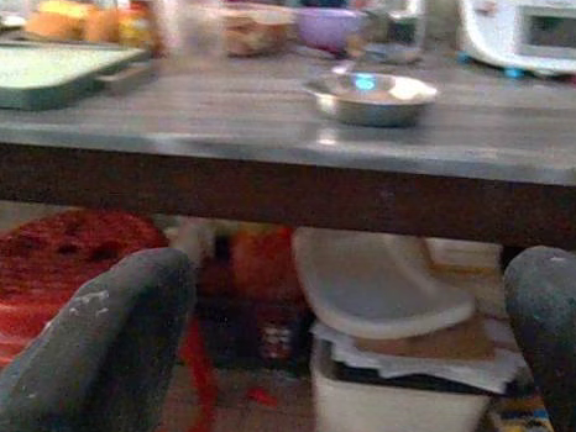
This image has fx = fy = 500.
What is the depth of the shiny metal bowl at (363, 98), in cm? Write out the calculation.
Physical size ~ 10.5 cm
Edge pixels: (312, 94), (426, 104)
Size in pixels = sqrt((426 - 312)**2 + (104 - 94)**2) = 114 px
Distance = focal length * physical size / size in pixels = 500 * 10.5 / 114 = 46.1 cm
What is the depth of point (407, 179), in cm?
38.9
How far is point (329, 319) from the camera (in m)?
0.838
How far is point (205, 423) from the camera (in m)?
0.901
